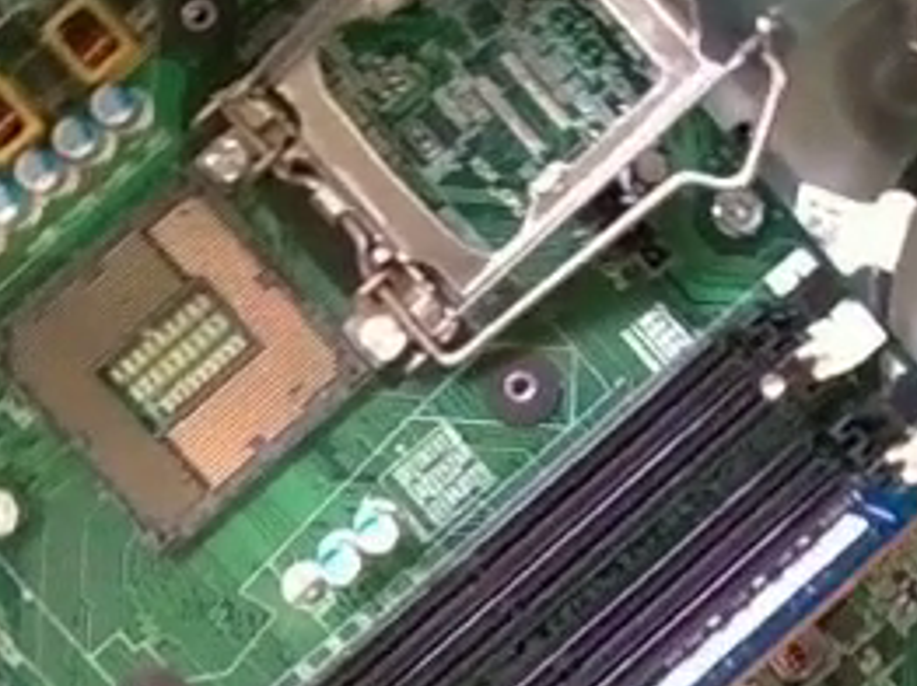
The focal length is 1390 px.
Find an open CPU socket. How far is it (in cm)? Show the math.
Position in the image: (187, 351)
Edges: (87, 257), (267, 463)
Apparent size = √((267 - 87)² + (463 - 257)²) = 274 px
Real size ≈ 4.1 cm
Distance = focal length · real size / apparent size = 1390 · 4.1 / 274 = 20.8 cm
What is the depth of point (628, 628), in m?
0.210
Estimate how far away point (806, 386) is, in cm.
20.4
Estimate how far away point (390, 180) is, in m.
0.203
